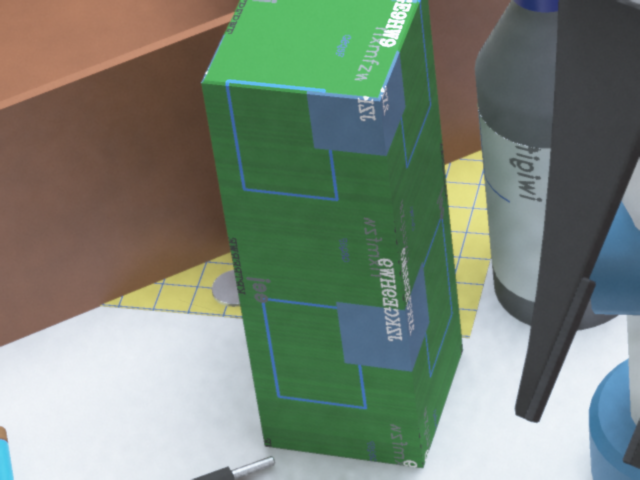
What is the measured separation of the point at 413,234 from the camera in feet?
3.423

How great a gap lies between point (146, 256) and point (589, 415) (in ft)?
0.712

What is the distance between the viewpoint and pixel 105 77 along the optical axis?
1117mm

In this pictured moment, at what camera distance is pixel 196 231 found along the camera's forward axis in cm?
118.9

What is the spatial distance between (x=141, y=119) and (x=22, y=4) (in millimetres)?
227

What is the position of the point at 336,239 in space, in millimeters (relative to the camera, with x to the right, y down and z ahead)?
(6, 0, 1028)

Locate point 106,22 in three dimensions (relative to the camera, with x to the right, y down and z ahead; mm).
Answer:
(-101, -103, 1328)

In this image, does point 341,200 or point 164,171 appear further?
point 164,171

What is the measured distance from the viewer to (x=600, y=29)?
0.625 metres

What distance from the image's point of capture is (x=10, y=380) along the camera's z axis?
1.164 m

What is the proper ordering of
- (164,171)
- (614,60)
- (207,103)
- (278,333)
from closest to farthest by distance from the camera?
(614,60), (207,103), (278,333), (164,171)

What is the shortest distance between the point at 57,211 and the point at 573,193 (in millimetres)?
550

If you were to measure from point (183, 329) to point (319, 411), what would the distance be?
10.1 centimetres

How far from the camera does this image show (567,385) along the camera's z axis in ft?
3.701

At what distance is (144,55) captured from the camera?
1120mm

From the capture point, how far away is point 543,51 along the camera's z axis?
41.95 inches

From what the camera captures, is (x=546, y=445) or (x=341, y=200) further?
(x=546, y=445)
